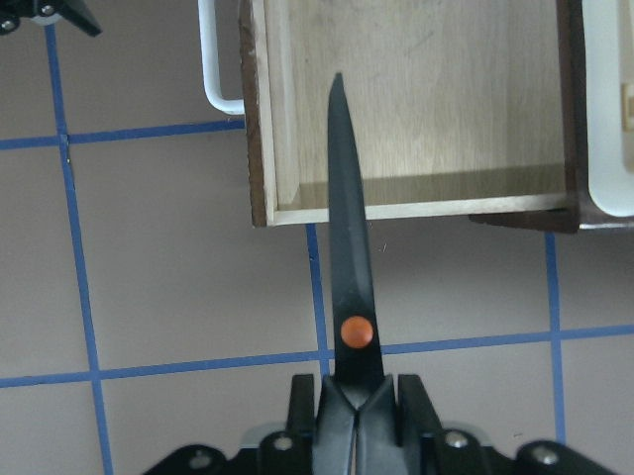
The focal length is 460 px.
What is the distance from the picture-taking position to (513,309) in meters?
0.470

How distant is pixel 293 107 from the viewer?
344 millimetres

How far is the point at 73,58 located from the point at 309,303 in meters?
0.341

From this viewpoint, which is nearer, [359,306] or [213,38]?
[359,306]

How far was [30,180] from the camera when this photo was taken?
46.6 cm

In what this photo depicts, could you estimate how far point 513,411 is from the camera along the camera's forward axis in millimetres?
479

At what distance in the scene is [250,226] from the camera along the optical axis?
18.38 inches

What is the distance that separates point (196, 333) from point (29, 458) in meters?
0.231

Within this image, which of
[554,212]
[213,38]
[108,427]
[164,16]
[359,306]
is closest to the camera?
[359,306]

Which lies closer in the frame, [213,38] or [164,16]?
[213,38]

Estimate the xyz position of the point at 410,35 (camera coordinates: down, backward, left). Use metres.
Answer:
(-0.146, -0.331, -0.065)

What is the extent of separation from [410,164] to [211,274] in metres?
0.240

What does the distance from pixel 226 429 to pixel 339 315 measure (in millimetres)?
396

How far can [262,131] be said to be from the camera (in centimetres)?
28.7

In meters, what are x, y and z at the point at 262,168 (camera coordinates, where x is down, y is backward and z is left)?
(-0.042, -0.286, 0.037)

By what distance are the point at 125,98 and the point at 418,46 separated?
0.295m

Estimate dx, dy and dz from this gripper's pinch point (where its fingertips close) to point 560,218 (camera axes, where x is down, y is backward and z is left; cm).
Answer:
(-7.0, -11.5, -13.2)

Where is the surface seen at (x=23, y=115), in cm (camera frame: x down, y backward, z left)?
(-12.3, -46.1, 30.1)

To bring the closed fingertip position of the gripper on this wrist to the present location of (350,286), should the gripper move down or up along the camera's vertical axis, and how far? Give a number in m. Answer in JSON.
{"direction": "up", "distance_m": 0.042}

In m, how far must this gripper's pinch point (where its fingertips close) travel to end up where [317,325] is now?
0.316

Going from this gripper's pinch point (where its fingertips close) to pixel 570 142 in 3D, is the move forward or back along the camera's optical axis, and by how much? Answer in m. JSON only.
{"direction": "forward", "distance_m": 0.101}

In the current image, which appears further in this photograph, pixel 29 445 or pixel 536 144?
pixel 29 445

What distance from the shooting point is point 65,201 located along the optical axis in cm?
46.7

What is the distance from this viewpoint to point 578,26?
246mm

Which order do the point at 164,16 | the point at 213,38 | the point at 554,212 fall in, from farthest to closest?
the point at 164,16 > the point at 213,38 > the point at 554,212

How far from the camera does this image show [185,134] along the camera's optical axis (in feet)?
1.511

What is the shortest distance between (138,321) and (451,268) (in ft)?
1.075
